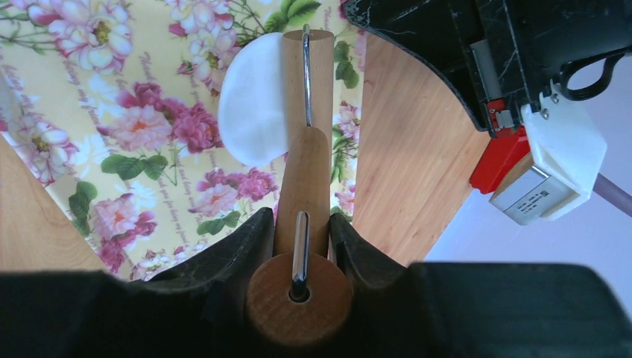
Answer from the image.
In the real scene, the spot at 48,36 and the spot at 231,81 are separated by 89 mm, point to point.
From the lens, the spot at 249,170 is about 254 mm away.
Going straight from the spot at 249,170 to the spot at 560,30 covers 204 mm.
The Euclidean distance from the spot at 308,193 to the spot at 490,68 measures 104 mm.
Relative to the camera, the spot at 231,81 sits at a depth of 199 mm.
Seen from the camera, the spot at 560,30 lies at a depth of 133 mm.
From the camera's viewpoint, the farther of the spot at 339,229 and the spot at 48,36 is the spot at 48,36.
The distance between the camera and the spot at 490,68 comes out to 150 mm.
